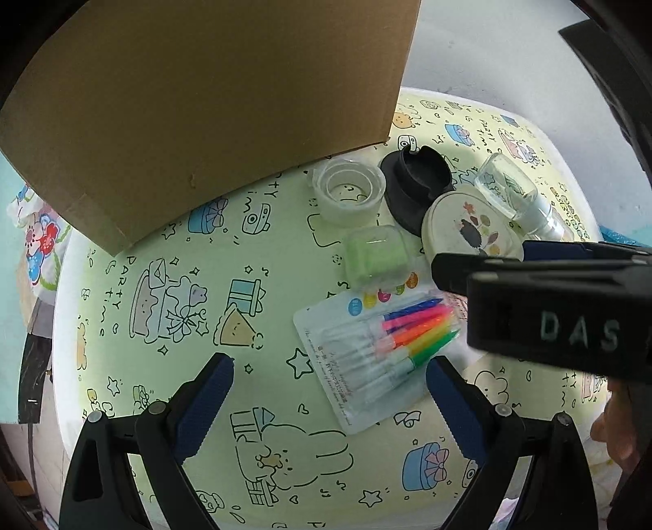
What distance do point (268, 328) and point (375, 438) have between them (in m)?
0.07

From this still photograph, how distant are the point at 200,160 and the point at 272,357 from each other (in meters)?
0.11

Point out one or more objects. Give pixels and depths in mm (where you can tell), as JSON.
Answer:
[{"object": "clear tape roll", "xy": [349, 190]}, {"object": "green case", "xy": [377, 257], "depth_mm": 128}]

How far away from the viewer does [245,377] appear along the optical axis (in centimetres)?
10.8

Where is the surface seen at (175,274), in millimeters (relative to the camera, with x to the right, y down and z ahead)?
(-84, 0, 124)

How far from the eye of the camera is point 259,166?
0.13m

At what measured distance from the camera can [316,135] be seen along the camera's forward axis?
132 millimetres

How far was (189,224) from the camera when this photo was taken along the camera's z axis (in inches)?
5.27

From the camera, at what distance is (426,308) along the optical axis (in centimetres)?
12.1

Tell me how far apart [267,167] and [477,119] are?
23.1 cm

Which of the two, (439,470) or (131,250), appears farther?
(131,250)

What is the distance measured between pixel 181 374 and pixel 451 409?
0.413 ft

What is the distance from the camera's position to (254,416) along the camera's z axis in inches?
4.00

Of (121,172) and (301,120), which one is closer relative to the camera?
(121,172)

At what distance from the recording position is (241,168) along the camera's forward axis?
129mm

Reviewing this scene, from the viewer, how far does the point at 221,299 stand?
0.12 m

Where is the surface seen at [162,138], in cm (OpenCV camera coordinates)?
(-7.6, -6.4, 8.6)
